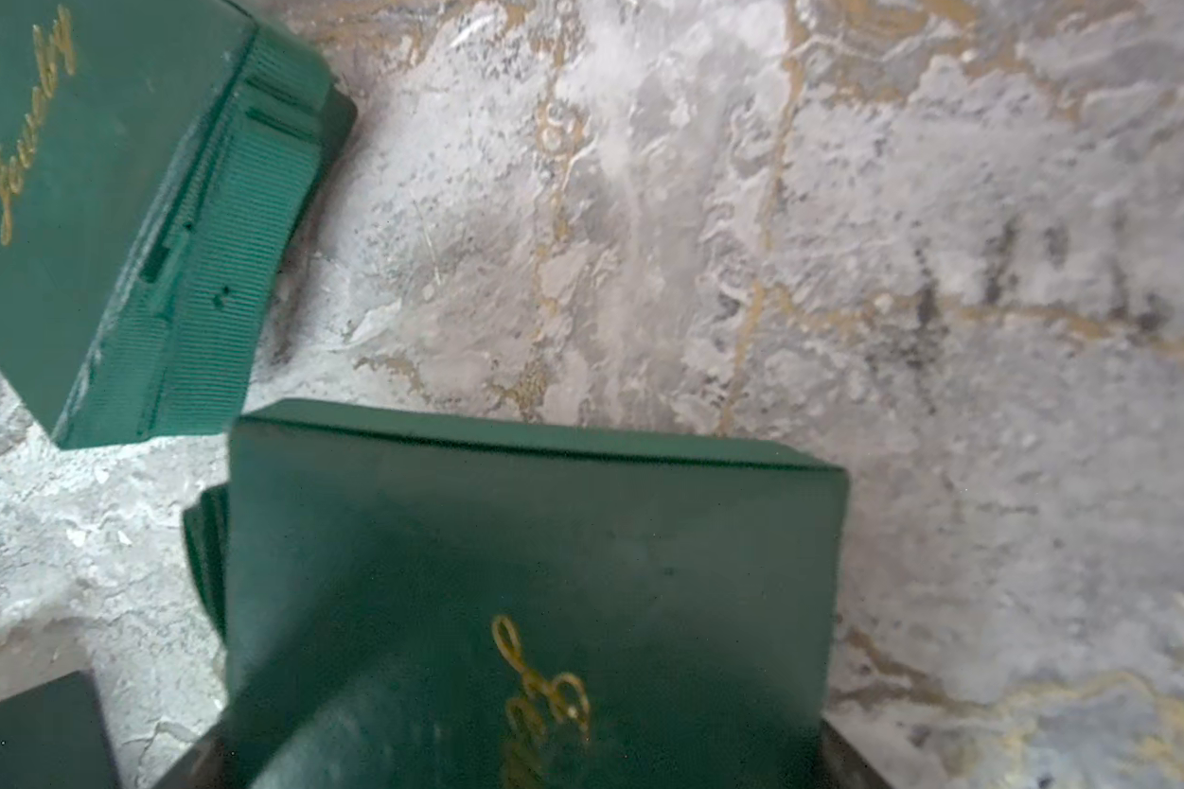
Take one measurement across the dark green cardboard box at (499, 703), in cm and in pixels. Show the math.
Actual size ≈ 7.9 cm
Endpoints: (230, 683), (818, 727)
Size in pixels = √((818 − 230)² + (727 − 683)²) = 590 px
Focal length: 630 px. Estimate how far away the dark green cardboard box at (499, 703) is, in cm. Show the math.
Depth = focal length × actual size / size in pixels = 630 × 7.9 / 590 = 8.4 cm
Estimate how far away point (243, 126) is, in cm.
10.8
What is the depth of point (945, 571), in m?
0.10
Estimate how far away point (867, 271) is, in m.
0.10
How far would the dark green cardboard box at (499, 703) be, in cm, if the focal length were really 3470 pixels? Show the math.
Depth = focal length × actual size / size in pixels = 3470 × 7.9 / 590 = 46.5 cm
